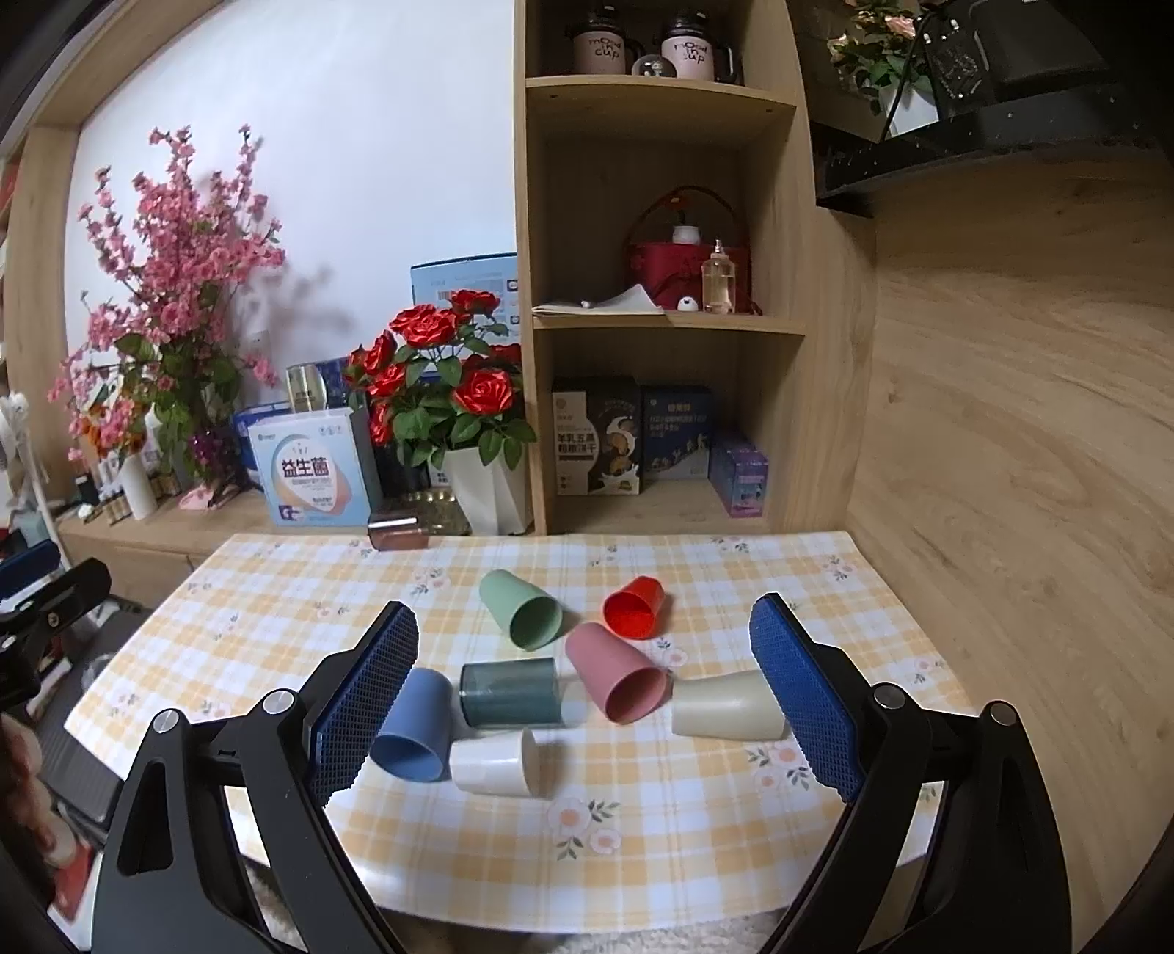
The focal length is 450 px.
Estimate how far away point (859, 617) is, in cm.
51.6
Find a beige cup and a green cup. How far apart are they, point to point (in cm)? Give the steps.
Beige cup: pixel (735, 707), depth ≈ 35.4 cm
Green cup: pixel (507, 607), depth ≈ 49.9 cm
Difference in the image plane ≈ 23.0 cm
Depth difference = 49.9 − 35.4 = 14.5 cm
Total distance = √(difference in the image plane² + depth difference²) = √(23.0² + 14.5²) = 27.2 cm
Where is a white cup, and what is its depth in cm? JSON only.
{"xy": [499, 763], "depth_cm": 31.3}
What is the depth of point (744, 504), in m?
0.833
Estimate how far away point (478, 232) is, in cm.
88.5
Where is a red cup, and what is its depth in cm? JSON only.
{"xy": [617, 674], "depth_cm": 39.0}
